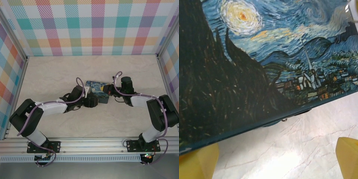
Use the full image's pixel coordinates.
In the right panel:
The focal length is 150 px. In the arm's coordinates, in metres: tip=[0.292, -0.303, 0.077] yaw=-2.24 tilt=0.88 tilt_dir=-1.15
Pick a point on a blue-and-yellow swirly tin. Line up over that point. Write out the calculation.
Blue-and-yellow swirly tin: pixel (270, 56)
Spot straight below the gripper: (247, 141)
Gap right in the image ≈ -0.015 m, after correcting for the viewing angle (in raw pixels, the point is right of the landing spot)
Gap up in the image ≈ 0.049 m
Image right, in the arm's axes = (cos(yaw), sin(yaw)) = (cos(-2.24), sin(-2.24)) = (-0.620, -0.784)
Image up, in the arm's axes = (-sin(yaw), cos(yaw)) = (0.784, -0.620)
Move = gap right * image right + gap up * image up = -0.015 * (-0.620, -0.784) + 0.049 * (0.784, -0.620) = (0.048, -0.019) m
Target = tip + move = (0.292, -0.303) + (0.048, -0.019) = (0.340, -0.322) m
Distance to move = sqrt(0.048^2 + (-0.019)^2) = 0.052 m
Lined up before moving (within 0.02 m)? 0.052 >= 0.02, so no
